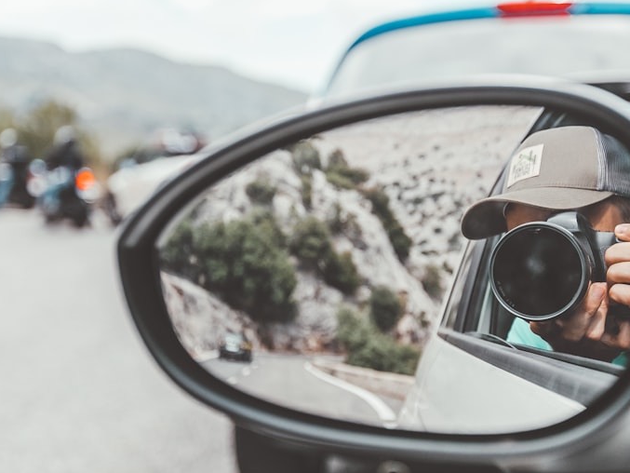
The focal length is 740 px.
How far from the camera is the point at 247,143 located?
1.41m

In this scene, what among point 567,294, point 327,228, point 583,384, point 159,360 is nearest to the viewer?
point 567,294

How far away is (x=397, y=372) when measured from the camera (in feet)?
3.85

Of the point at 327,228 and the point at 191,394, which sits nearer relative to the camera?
the point at 327,228

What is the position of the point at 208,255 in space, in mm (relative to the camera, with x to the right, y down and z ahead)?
(-199, 36, 1413)

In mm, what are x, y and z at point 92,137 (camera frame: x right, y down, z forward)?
(-13726, -6111, 47339)

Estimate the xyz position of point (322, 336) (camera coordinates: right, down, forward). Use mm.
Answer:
(13, 169, 1250)

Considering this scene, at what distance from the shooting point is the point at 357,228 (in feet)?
3.88

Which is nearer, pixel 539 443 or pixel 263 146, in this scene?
pixel 539 443

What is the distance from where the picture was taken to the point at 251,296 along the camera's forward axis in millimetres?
1338

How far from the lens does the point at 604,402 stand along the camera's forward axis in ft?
3.46

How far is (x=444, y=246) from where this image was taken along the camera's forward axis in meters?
1.05

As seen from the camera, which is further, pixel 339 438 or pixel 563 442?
pixel 339 438

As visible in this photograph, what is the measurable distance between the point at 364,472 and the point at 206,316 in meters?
1.69

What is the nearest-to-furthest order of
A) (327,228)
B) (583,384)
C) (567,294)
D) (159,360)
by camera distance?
(567,294) → (583,384) → (327,228) → (159,360)

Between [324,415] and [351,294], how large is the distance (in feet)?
0.98

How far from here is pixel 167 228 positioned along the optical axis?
1.44 metres

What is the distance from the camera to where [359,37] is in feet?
8.78

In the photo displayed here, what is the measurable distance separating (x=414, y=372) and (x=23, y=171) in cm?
1825

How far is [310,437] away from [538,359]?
54cm

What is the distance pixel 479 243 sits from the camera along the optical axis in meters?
0.99

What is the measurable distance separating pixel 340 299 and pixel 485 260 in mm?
314

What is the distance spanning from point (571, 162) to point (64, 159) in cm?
1362
